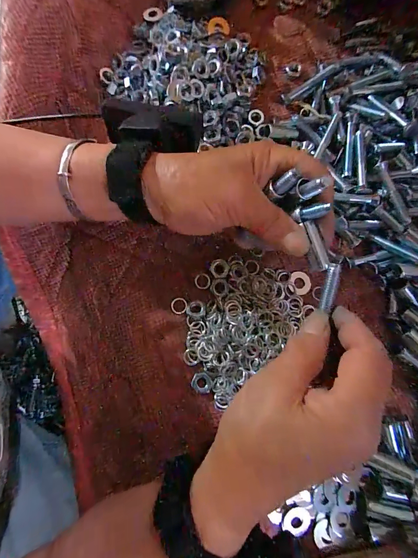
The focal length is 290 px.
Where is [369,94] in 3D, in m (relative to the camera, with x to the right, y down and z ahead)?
(0.156, -0.180, 0.281)

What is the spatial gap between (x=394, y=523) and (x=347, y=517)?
3.1 centimetres

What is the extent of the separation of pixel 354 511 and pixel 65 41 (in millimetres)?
474

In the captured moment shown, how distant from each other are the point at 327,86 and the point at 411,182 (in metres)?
0.128

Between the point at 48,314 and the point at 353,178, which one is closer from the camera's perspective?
the point at 353,178

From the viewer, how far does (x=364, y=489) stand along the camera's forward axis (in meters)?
0.224

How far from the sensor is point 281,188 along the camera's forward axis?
0.183m

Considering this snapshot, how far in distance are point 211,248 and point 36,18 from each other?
0.860ft

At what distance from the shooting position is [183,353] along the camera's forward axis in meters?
0.247

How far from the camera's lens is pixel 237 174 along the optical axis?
6.95 inches

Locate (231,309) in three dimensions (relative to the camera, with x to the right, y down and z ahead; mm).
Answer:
(19, 26, 245)

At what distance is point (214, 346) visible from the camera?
0.242 metres

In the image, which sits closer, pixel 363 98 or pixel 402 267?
pixel 402 267

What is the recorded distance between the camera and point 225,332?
24.1 cm

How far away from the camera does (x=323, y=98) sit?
0.290 meters

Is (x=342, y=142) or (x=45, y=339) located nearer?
(x=342, y=142)

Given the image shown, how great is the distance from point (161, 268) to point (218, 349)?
88 millimetres

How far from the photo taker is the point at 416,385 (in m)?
0.236

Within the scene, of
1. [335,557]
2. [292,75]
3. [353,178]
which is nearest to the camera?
[335,557]

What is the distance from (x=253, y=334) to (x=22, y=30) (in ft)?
1.109

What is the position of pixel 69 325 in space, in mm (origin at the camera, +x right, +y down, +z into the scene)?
(-150, 50, 310)

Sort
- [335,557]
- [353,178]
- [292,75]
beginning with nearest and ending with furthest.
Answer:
[335,557]
[353,178]
[292,75]

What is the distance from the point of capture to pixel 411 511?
0.709ft
